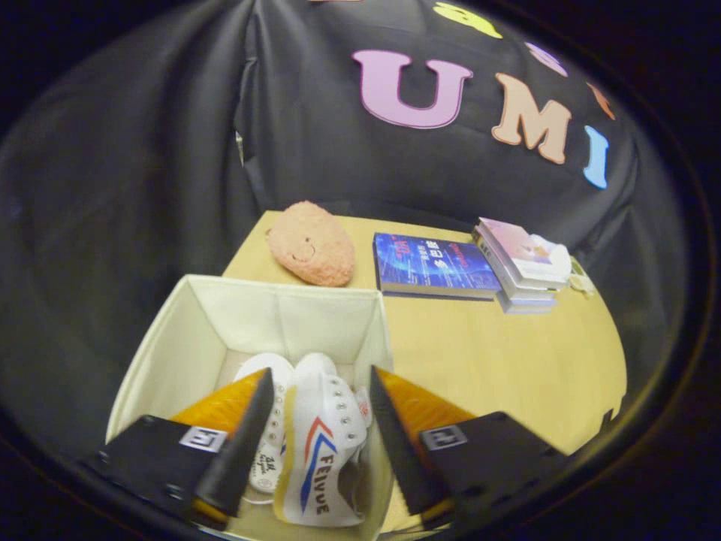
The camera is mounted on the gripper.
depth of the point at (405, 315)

42.1 cm.

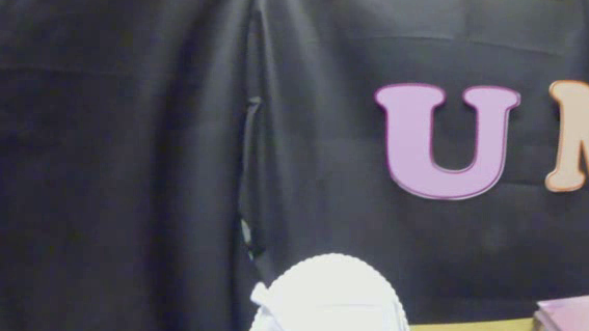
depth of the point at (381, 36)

77.9 cm.

